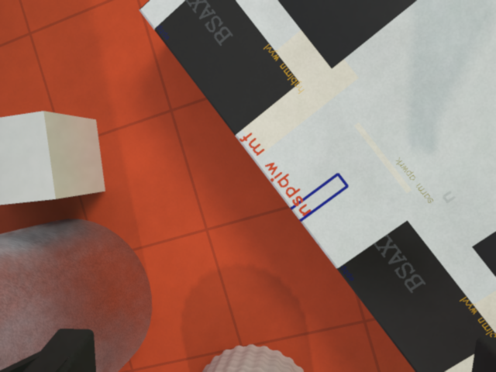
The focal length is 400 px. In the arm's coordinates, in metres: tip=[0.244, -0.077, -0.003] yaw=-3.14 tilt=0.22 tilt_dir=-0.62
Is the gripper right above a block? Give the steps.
Block: pixel (48, 157)
Going straight down, the gripper lands at: (301, 264)
Offset right in the picture ≈ -0.100 m
Offset up in the picture ≈ 0.047 m
Picture right, in the arm's axes = (cos(yaw), sin(yaw)) = (cos(-3.14), sin(-3.14)) = (-1.000, -0.002)
Picture up, in the arm's axes = (-sin(yaw), cos(yaw)) = (0.002, -1.000)
Move = offset right * picture right + offset up * picture up = -0.100 * (-1.000, -0.002) + 0.047 * (0.002, -1.000) = (0.100, -0.047) m
New position = tip + move = (0.244, -0.077) + (0.100, -0.047) = (0.344, -0.124) m
Length of the move = sqrt(0.100^2 + (-0.047)^2) = 0.110 m
Lined up (within 0.02 m)? 0.110 >= 0.02, so no
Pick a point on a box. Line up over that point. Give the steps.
Box: pixel (368, 144)
Going straight down, the gripper lands at: (301, 264)
Offset right in the picture ≈ 0.024 m
Offset up in the picture ≈ 0.054 m
Picture right, in the arm's axes = (cos(yaw), sin(yaw)) = (cos(-3.14), sin(-3.14)) = (-1.000, -0.002)
Picture up, in the arm's axes = (-sin(yaw), cos(yaw)) = (0.002, -1.000)
Move = offset right * picture right + offset up * picture up = 0.024 * (-1.000, -0.002) + 0.054 * (0.002, -1.000) = (-0.024, -0.054) m
New position = tip + move = (0.244, -0.077) + (-0.024, -0.054) = (0.220, -0.131) m
Length of the move = sqrt((-0.024)^2 + (-0.054)^2) = 0.059 m
Lined up already (within 0.02 m)? 0.059 >= 0.02, so no
